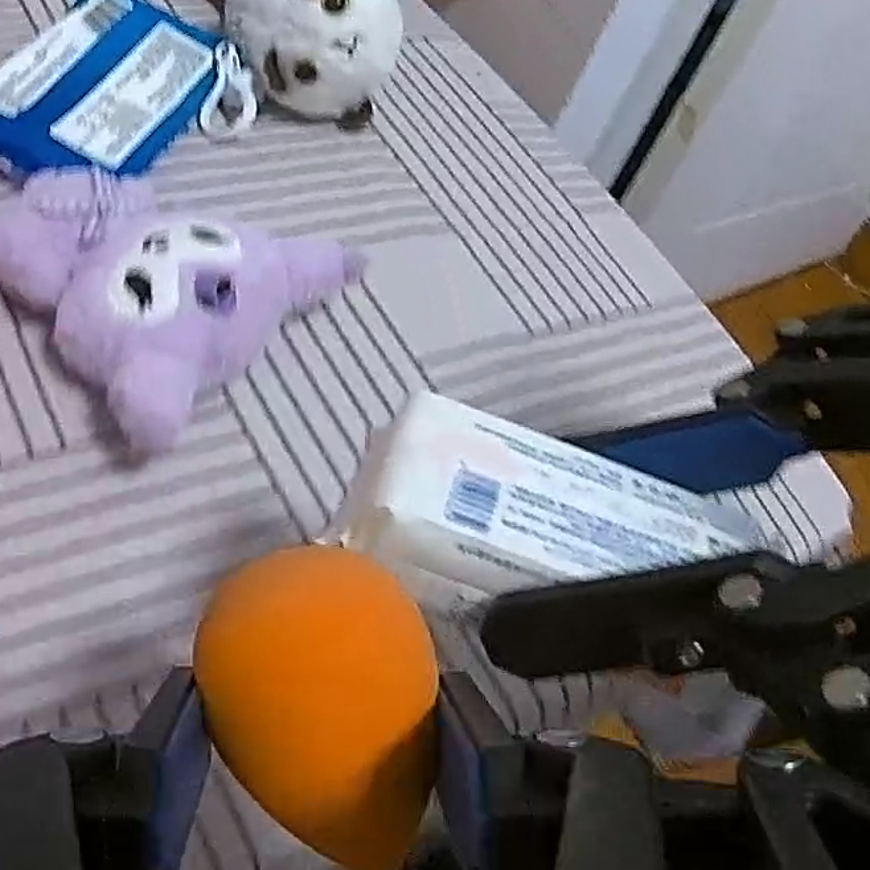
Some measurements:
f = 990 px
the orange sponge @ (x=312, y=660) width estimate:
3 centimeters
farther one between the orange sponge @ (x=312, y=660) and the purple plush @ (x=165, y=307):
the purple plush
